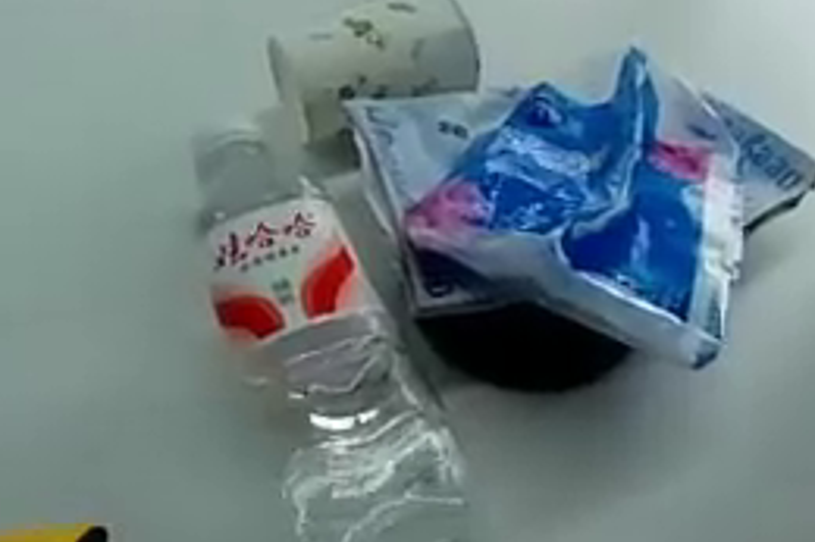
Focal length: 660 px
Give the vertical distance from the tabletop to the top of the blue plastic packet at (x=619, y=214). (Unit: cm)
8.4 cm
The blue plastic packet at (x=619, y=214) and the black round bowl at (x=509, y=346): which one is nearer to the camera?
the blue plastic packet
